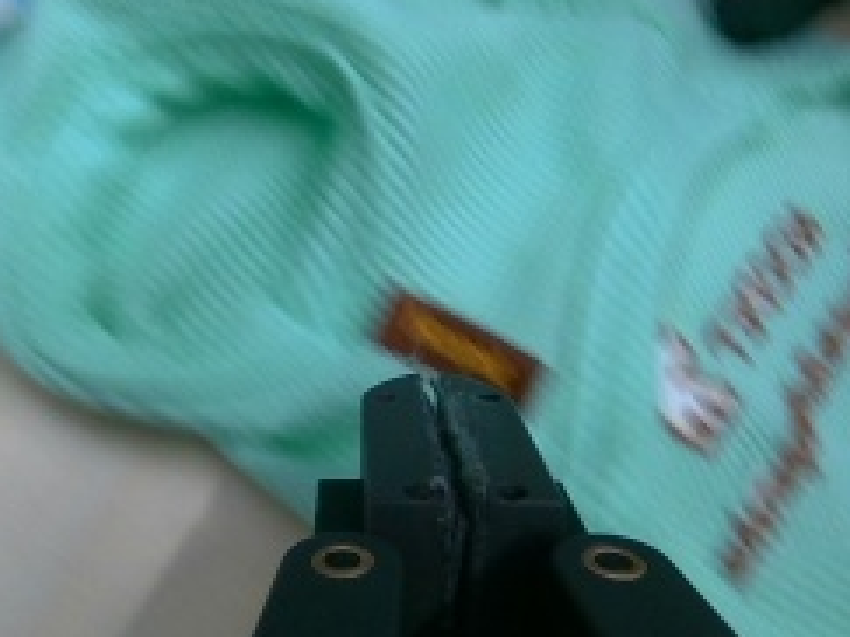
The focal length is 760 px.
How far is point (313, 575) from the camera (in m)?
0.069
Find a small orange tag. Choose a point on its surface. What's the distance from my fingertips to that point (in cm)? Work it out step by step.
Where the fingertips would meet: pixel (428, 442), depth ~ 11.4 cm
Small orange tag: pixel (459, 344), depth ~ 11.3 cm
Ahead = object depth - fingertip depth = 11.3 - 11.4 = -0.1 cm
Right of the fingertips ~ 0.5 cm
Down from the fingertips ~ -1.5 cm
Distance = sqrt(ahead**2 + right**2 + down**2) = sqrt((-0.1)**2 + 0.5**2 + (-1.5)**2) = 1.6 cm
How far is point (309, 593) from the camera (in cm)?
6.6
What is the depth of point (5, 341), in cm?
12.5
